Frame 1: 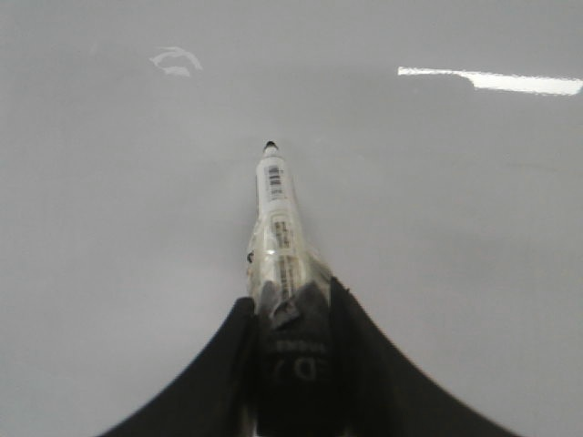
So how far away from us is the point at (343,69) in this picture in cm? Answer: It's about 20.7 cm away.
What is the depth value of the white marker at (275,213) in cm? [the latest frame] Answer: 16.4 cm, roughly.
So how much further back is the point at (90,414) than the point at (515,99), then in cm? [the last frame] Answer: My estimate is 11.8 cm.
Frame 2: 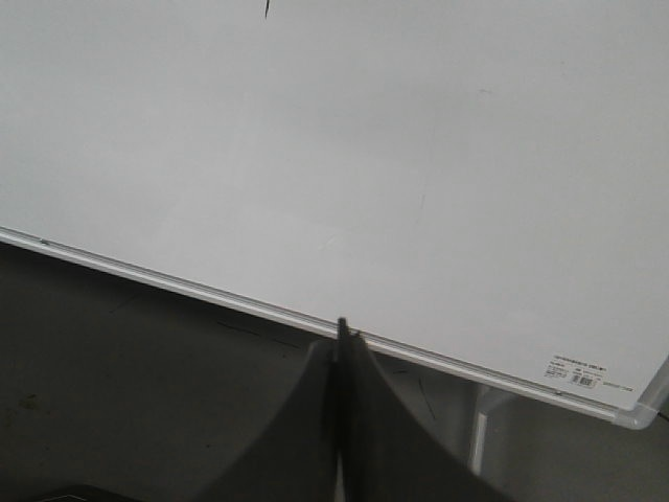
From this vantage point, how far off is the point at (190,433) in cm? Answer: Around 112.2 cm.
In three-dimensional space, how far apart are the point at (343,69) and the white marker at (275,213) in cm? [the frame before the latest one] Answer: It's about 8.4 cm.
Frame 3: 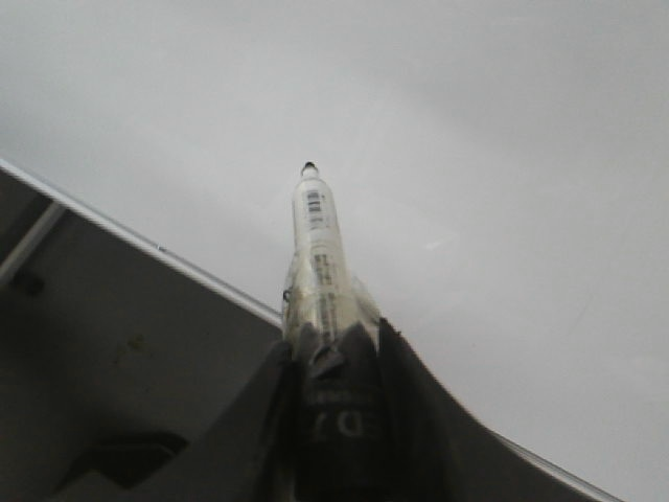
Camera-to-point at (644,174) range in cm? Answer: Roughly 28.7 cm.
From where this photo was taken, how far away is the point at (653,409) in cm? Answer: The camera is 36.2 cm from the point at (653,409).
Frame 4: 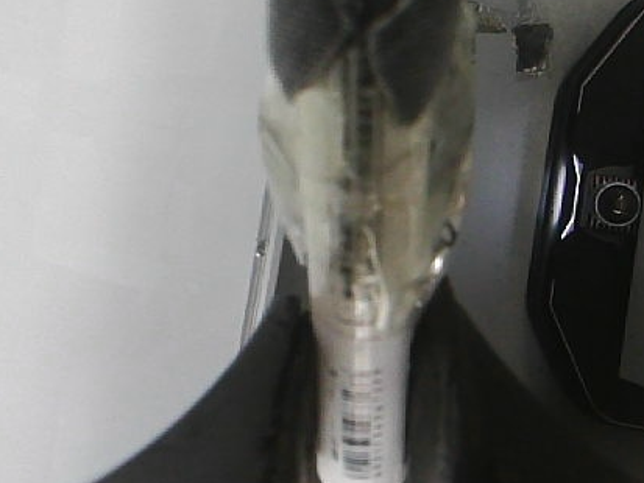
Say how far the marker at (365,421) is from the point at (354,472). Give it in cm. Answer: My estimate is 1.0 cm.
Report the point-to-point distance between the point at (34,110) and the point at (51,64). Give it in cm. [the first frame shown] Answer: Looks like 3.0 cm.
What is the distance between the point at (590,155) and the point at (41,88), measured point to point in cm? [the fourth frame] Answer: Roughly 77.1 cm.
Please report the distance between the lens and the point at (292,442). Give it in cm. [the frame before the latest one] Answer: The camera is 7.4 cm from the point at (292,442).
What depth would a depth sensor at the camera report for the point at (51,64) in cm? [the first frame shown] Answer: Looks like 25.0 cm.
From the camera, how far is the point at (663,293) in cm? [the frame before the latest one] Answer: Around 31.7 cm.
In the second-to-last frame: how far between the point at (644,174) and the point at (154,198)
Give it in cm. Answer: approx 38.8 cm
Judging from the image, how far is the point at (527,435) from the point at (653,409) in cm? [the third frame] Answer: The distance is about 10.0 cm.
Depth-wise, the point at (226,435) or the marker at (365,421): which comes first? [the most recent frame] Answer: The point at (226,435), it seems.
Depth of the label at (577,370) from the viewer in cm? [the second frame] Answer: Close to 47.2 cm.
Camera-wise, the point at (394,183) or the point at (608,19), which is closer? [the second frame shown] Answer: The point at (608,19), I think.
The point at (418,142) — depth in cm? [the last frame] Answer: Close to 8.9 cm.
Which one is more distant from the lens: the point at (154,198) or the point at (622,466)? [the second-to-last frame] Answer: The point at (154,198), I'd say.
